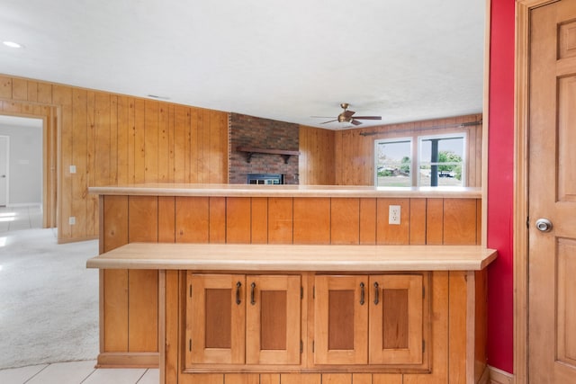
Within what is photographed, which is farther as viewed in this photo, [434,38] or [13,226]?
[13,226]

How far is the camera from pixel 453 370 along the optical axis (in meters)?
1.51

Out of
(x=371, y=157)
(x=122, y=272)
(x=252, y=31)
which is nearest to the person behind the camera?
(x=122, y=272)

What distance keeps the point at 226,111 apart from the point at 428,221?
18.8 feet

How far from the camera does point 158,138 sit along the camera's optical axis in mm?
5836

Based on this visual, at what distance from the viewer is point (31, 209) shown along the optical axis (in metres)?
8.79

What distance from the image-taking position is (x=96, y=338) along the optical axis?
83.7 inches

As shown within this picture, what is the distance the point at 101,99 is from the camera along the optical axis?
16.8ft

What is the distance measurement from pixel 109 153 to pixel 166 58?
7.70ft

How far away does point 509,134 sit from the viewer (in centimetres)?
161

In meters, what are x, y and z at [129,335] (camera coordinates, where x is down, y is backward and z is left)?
(0.82, -1.80, 0.91)

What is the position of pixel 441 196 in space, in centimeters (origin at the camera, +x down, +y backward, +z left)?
(3, -177, -86)

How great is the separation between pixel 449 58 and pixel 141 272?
12.7ft

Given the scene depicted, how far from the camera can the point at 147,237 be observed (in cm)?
180

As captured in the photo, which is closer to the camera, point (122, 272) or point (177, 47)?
point (122, 272)

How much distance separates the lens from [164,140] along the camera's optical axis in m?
5.91

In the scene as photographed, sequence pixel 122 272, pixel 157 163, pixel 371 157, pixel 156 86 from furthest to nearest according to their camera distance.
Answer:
pixel 371 157
pixel 157 163
pixel 156 86
pixel 122 272

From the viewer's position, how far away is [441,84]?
15.4 feet

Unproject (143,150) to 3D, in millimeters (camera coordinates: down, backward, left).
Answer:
(-742, -5648, 2590)

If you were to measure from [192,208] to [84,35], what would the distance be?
2549 millimetres

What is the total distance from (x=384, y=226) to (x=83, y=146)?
198 inches

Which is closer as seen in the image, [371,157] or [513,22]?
[513,22]

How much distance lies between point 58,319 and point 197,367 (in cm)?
157
